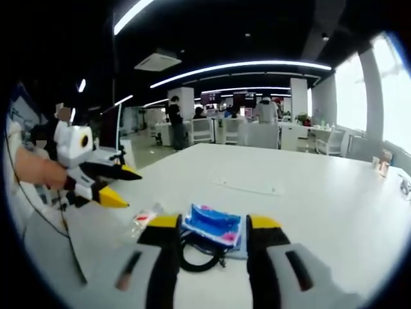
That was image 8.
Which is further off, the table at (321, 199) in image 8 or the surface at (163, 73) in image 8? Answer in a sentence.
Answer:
As for the table at (321, 199) in image 8 and the surface at (163, 73) in image 8, the farther away is the surface at (163, 73) in image 8.
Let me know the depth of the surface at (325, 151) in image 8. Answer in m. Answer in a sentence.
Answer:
Looking through the camera, the surface at (325, 151) in image 8 is about 1.80 m away.
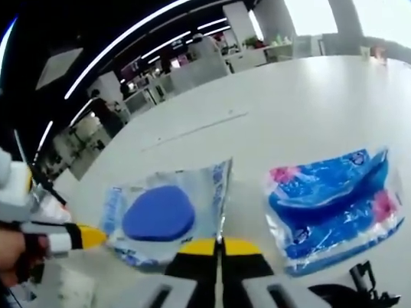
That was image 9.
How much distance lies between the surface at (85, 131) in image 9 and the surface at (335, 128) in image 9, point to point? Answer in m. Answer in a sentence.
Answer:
Between the surface at (85, 131) in image 9 and the surface at (335, 128) in image 9, the distance is 5.82 m.
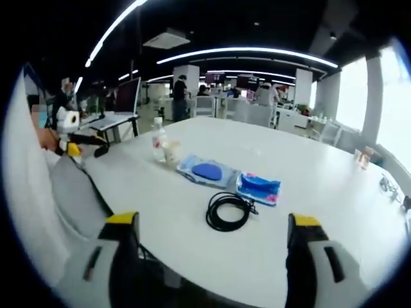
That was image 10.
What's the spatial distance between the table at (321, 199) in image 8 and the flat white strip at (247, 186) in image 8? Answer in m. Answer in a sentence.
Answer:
The distance from the table at (321, 199) in image 8 to the flat white strip at (247, 186) in image 8 is 0.31 m.
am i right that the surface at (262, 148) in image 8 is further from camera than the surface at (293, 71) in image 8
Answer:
No.
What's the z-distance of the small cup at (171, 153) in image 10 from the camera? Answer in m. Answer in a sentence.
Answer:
In camera coordinates, the small cup at (171, 153) in image 10 has a depth of 0.47 m.
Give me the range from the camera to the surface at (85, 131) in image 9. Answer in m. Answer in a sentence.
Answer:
The surface at (85, 131) in image 9 lies at roughly 4.20 m from the camera.
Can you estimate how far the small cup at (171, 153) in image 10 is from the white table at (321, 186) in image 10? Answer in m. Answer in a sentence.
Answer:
The actual distance between the white table at (321, 186) in image 10 and the small cup at (171, 153) in image 10 is close to 0.60 m.
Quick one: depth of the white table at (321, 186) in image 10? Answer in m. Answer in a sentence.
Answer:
The camera's distance to the white table at (321, 186) in image 10 comes out to 0.40 m.
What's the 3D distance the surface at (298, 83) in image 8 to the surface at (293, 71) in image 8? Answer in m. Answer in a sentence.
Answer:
The surface at (298, 83) in image 8 and the surface at (293, 71) in image 8 sit about 0.63 m from each other.
